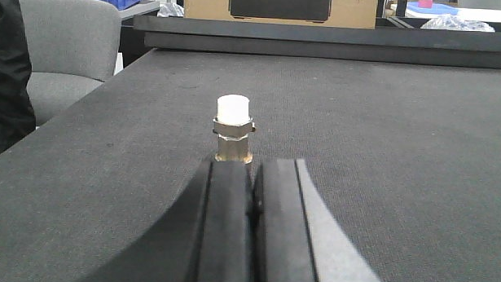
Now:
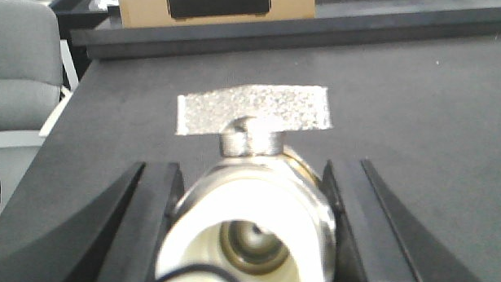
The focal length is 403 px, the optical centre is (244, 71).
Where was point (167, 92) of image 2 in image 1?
[217, 72]
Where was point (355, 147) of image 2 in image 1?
[418, 126]
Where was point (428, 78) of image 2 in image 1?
[499, 91]
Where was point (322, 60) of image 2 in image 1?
[379, 69]
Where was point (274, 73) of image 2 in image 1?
[328, 72]
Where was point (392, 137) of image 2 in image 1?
[461, 124]
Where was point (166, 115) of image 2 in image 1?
[214, 85]
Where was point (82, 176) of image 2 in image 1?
[123, 111]
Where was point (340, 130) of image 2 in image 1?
[401, 113]
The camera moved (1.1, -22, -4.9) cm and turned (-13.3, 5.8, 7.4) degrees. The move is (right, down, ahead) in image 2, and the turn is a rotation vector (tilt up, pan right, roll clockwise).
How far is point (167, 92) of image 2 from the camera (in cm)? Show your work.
Same point in image 1: (217, 72)
Lens distortion: small
Without the rotation = (217, 72) rotated by (13.3, -5.8, -7.4) degrees = (168, -17)
Disparity in y = -17 − 92 = -109 px
Pixels from centre = -17 − 71 = -88 px
Depth = (focal length × move down − pixels from centre × move ahead) ÷ disparity = (403 × (-22) − (-88) × (-4.9)) ÷ (-109) = (-8866 − 431.2) ÷ (-109) = -9297.2 ÷ (-109) = 85.3 cm
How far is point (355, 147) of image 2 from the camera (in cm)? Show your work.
Same point in image 1: (418, 126)
Lens distortion: small
Without the rotation = (418, 126) rotated by (13.3, -5.8, -7.4) degrees = (371, 12)
Disparity in y = 12 − 147 = -135 px
Pixels from centre = 12 − 71 = -59 px
Depth = (focal length × move down − pixels from centre × move ahead) ÷ disparity = (403 × (-22) − (-59) × (-4.9)) ÷ (-135) = (-8866 − 289.1) ÷ (-135) = -9155.1 ÷ (-135) = 67.8 cm
